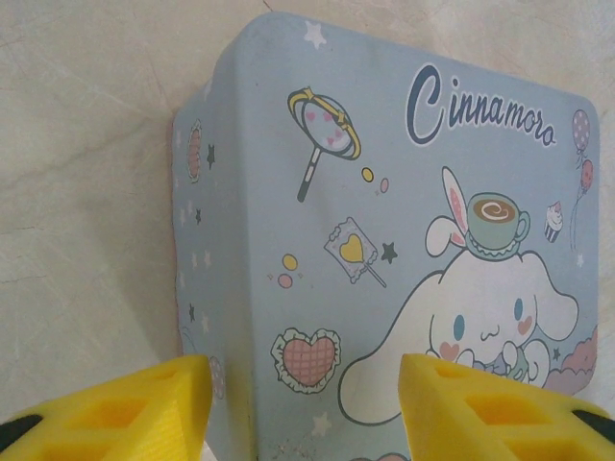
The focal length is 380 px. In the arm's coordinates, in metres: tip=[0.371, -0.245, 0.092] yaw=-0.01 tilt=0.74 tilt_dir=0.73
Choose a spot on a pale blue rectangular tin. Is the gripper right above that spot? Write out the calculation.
Pale blue rectangular tin: pixel (317, 288)
Going straight down, the gripper lands at: (305, 374)
Error right in the picture ~ 0.001 m
Error up in the picture ~ 0.022 m
Picture right, in the arm's axes = (cos(yaw), sin(yaw)) = (cos(-0.01), sin(-0.01)) = (1.000, -0.010)
Picture up, in the arm's axes = (-sin(yaw), cos(yaw)) = (0.010, 1.000)
Move = error right * picture right + error up * picture up = 0.001 * (1.000, -0.010) + 0.022 * (0.010, 1.000) = (0.001, 0.022) m
Goal = tip + move = (0.371, -0.245) + (0.001, 0.022) = (0.372, -0.223) m
Length of the move = sqrt(0.001**2 + 0.022**2) = 0.022 m
Lined up (within 0.02 m)? 0.022 >= 0.02, so no
